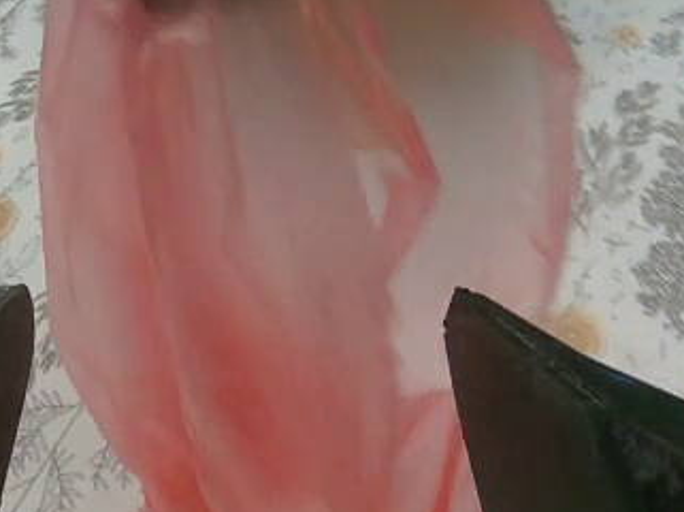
Input: Is distance camera to point <13, 485> smaller than 30 centimetres?
Options: Yes | No
Output: No
Input: What is the Euclidean distance between point <601, 69> and point <37, 491>?
Options: 73.3 centimetres | 37.8 centimetres
Output: 37.8 centimetres
Input: How far into the scene is point <636, 432>, counting from the camera?
Options: 4.4 centimetres | 8.9 centimetres
Output: 8.9 centimetres
Input: please estimate depth for point <37, 491>
Options: 38.8 centimetres | 15.2 centimetres | 24.3 centimetres
Output: 38.8 centimetres
Input: Let me know the depth of point <670, 18>.
Options: 12.9 centimetres | 25.5 centimetres | 50.4 centimetres | 99.7 centimetres
Output: 50.4 centimetres
